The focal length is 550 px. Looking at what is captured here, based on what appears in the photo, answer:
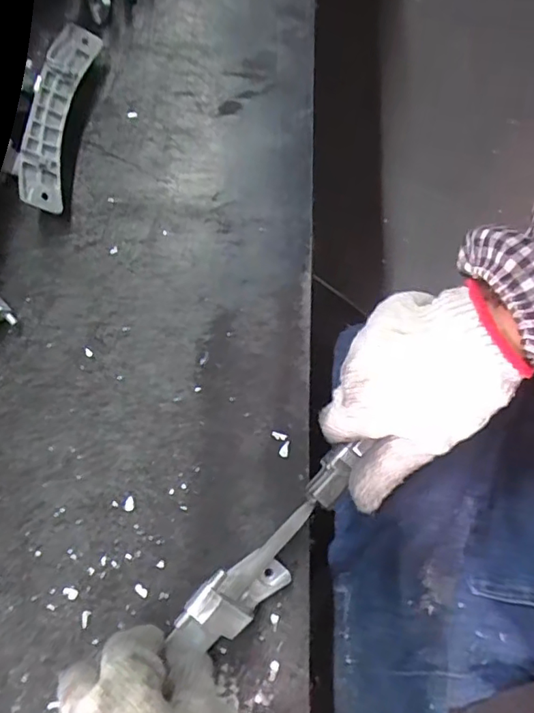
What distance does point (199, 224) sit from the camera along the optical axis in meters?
0.422

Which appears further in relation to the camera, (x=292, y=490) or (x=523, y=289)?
(x=292, y=490)

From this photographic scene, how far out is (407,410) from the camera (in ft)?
1.076

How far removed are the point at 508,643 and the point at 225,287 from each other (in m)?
0.322

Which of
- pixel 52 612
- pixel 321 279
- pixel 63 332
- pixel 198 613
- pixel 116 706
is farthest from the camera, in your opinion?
pixel 321 279

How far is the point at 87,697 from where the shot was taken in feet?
0.956

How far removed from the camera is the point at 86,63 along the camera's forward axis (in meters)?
0.434

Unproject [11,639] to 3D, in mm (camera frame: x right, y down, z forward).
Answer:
(-167, 185, 363)

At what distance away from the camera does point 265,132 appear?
440 mm

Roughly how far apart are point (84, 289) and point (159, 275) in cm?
5.7

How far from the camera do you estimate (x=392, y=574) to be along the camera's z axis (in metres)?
0.431

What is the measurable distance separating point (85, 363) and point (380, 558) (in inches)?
10.80

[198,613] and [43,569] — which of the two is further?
[43,569]

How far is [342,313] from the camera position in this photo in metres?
1.111

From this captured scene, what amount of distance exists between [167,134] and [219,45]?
9.2 centimetres

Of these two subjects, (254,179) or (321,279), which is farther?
(321,279)

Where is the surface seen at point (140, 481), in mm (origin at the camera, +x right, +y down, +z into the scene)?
(-88, 87, 385)

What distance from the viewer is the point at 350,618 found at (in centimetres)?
44.0

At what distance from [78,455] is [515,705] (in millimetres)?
338

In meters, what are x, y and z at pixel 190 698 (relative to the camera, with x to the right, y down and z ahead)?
(-0.043, 0.191, 0.309)

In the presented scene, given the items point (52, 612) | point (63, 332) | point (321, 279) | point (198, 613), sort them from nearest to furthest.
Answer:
point (198, 613) < point (52, 612) < point (63, 332) < point (321, 279)

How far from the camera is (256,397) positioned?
1.307ft

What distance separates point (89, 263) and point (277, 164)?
0.166 metres
